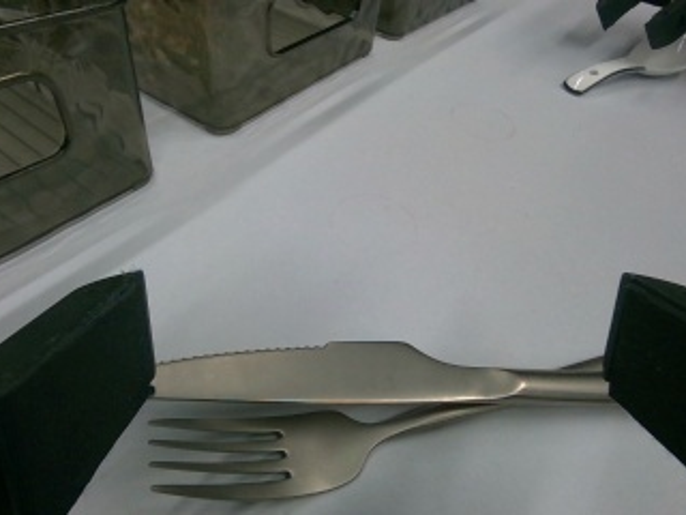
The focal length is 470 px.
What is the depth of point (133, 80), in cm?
17.6
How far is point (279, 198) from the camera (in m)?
0.21
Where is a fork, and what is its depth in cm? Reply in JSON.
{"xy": [284, 445], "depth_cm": 13.9}
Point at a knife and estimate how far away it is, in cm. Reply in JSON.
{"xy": [344, 372], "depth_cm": 14.0}
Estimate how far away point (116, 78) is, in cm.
17.0
